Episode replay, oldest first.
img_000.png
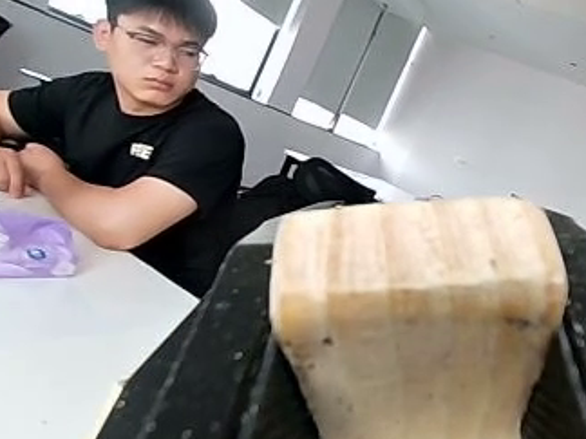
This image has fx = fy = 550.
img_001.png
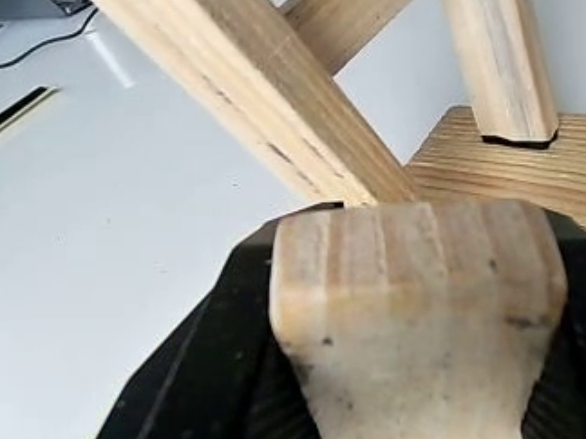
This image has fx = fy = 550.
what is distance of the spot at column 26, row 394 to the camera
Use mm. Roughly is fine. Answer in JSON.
{"estimate_mm": 300}
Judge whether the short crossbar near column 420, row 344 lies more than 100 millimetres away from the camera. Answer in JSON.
{"estimate": false}
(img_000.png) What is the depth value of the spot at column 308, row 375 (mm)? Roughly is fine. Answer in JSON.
{"estimate_mm": 68}
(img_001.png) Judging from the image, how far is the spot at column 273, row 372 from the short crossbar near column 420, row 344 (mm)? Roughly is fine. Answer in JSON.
{"estimate_mm": 16}
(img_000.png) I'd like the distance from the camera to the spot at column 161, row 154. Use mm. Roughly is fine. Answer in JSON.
{"estimate_mm": 1097}
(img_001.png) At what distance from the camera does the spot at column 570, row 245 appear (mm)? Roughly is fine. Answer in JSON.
{"estimate_mm": 65}
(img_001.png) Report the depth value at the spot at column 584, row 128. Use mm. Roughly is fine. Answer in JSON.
{"estimate_mm": 232}
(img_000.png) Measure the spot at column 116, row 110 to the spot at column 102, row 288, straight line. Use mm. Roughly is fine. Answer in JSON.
{"estimate_mm": 450}
